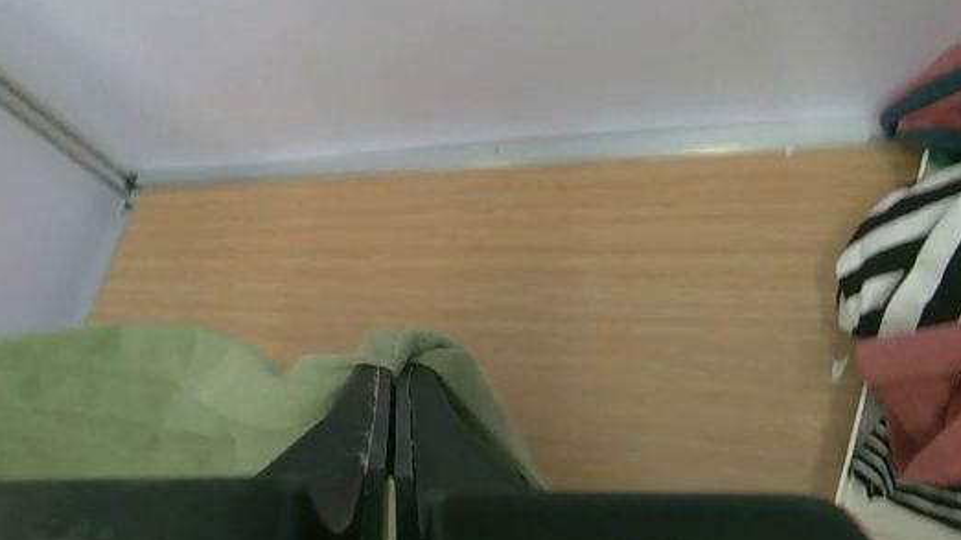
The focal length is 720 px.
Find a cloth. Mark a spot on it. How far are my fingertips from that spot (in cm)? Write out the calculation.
Where the fingertips would meet: pixel (394, 372), depth ≈ 14.9 cm
Cloth: pixel (939, 410), depth ≈ 40.4 cm
Ahead = object depth - fingertip depth = 40.4 - 14.9 = 25.5 cm
Right of the fingertips ≈ 30.4 cm
Down from the fingertips ≈ 5.3 cm
Total distance = √(ahead² + right² + down²) = √(25.5² + 30.4² + 5.3²) = 40.0 cm
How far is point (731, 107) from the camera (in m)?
0.628
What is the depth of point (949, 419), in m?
0.398
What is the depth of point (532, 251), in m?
0.666
